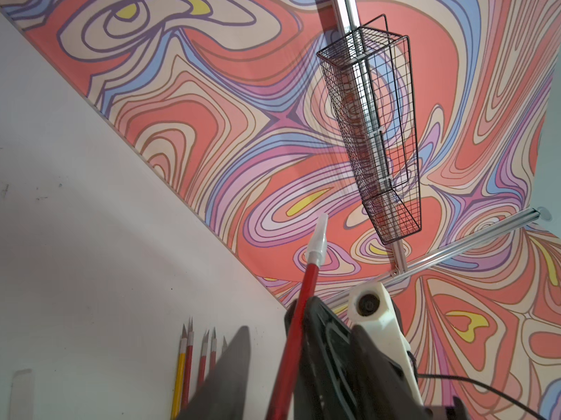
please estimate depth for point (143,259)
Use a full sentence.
From where the picture was taken, point (143,259) is about 377 mm away.
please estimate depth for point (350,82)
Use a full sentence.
From where the picture was taken, point (350,82) is about 449 mm away.
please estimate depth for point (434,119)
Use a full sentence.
From where the picture was taken, point (434,119) is about 563 mm away.
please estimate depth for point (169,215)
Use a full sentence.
From where the picture was taken, point (169,215) is about 477 mm away.
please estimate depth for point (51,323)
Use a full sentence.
From where the picture was taken, point (51,323) is about 246 mm away.
